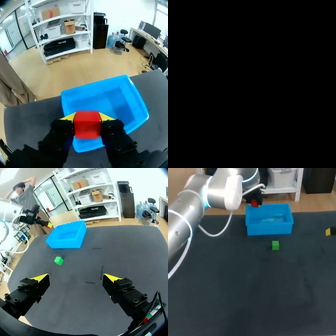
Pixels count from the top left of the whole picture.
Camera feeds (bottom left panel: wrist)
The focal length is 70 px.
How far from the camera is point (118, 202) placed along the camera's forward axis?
1.22 m

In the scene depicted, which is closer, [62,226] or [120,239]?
[120,239]

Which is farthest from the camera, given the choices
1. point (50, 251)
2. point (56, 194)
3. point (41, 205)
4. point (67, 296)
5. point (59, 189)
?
point (41, 205)

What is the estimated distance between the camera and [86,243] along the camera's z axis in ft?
1.29

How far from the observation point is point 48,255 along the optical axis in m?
0.45

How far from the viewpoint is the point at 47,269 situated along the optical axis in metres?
0.38

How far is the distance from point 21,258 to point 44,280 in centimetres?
78.3

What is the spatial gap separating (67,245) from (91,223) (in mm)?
1624

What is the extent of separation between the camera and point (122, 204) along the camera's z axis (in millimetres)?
1341

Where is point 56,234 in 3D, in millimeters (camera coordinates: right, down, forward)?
(-194, -123, 491)

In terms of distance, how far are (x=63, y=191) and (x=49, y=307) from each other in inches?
77.07

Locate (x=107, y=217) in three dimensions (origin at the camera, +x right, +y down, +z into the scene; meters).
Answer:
(0.580, -0.824, 1.613)

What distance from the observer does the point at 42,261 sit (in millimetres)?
428

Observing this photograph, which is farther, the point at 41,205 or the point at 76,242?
the point at 41,205

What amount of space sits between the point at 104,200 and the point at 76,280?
5.540 feet

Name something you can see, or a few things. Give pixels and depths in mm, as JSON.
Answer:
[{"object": "green cube", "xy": [58, 260], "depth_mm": 345}]

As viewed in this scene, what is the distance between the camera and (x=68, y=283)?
0.926 ft

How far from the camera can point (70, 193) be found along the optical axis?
1.26m
